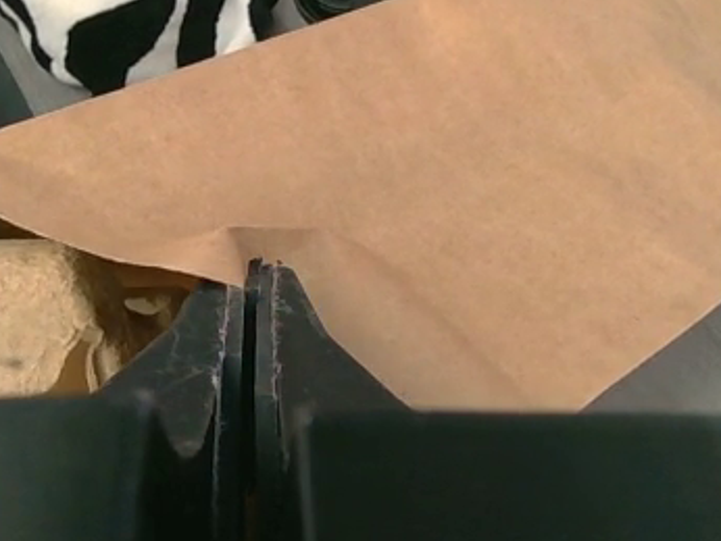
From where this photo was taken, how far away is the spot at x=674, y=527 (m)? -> 0.034 m
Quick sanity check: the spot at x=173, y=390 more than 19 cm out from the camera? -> no
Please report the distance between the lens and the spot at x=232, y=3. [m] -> 0.565 m
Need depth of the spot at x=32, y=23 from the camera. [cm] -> 55.1 cm
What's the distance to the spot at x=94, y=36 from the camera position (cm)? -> 52.7 cm
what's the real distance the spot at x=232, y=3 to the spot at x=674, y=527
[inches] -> 22.7 in
